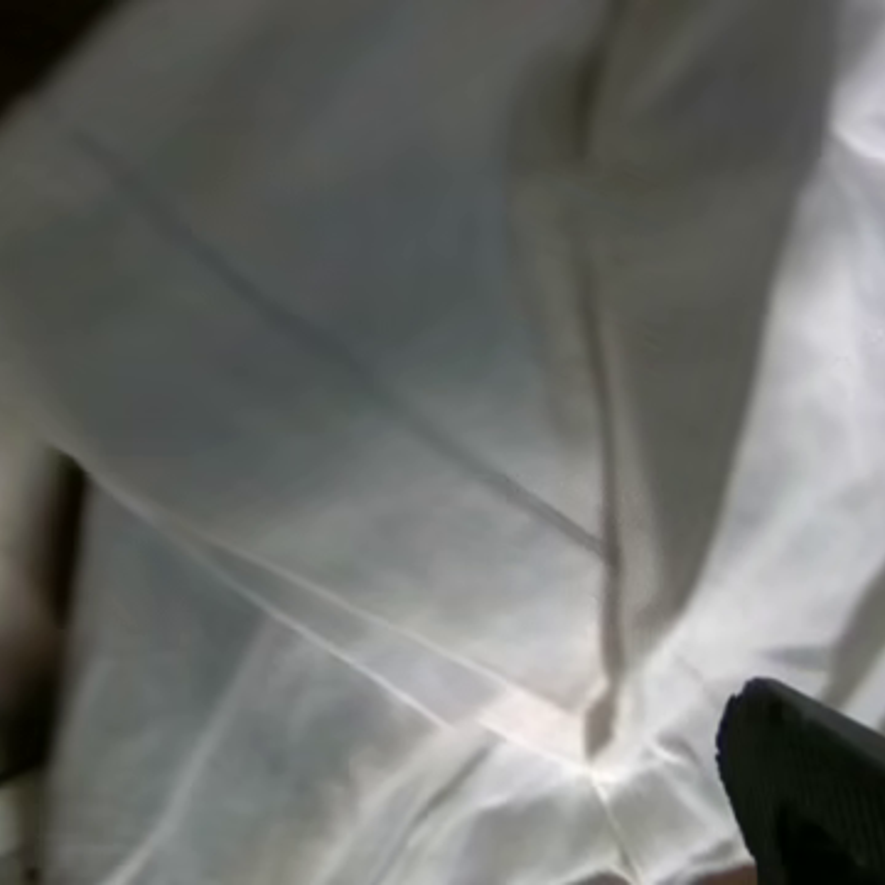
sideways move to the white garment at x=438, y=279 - 0.011 m to the right.
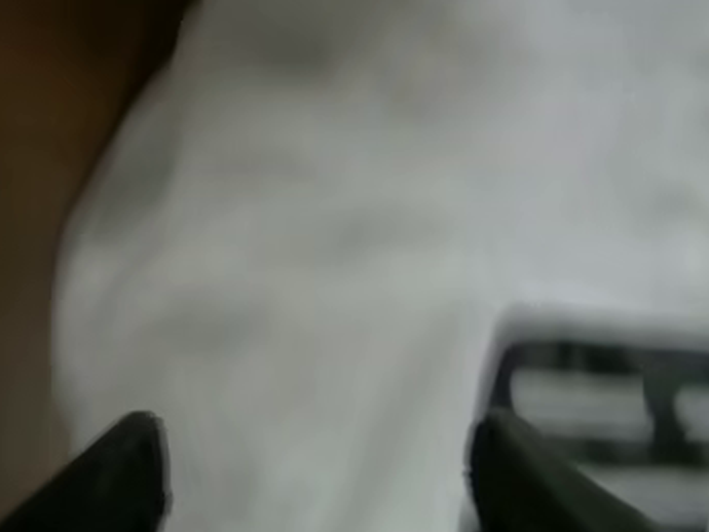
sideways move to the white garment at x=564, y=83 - 0.065 m to the right.
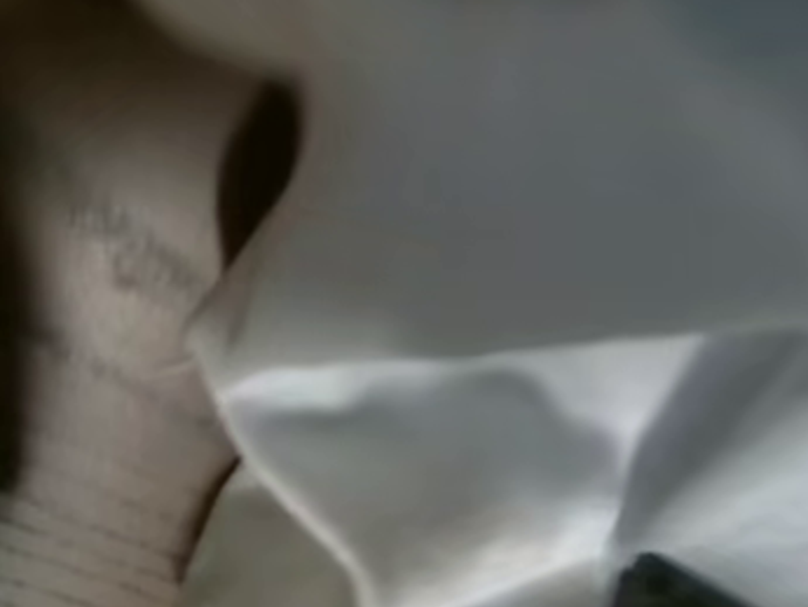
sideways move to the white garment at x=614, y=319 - 0.032 m to the right.
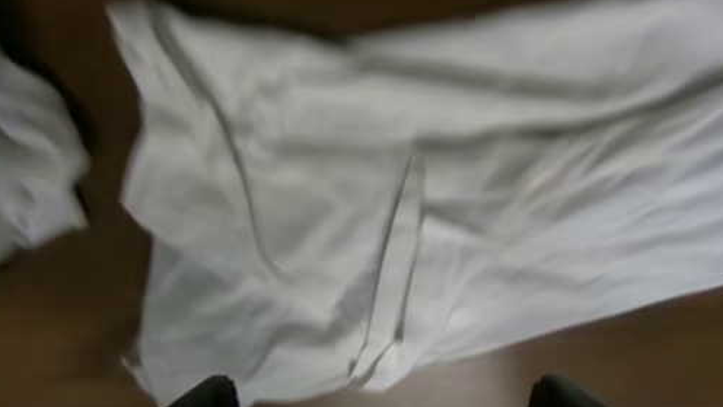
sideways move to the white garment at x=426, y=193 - 0.025 m to the right.
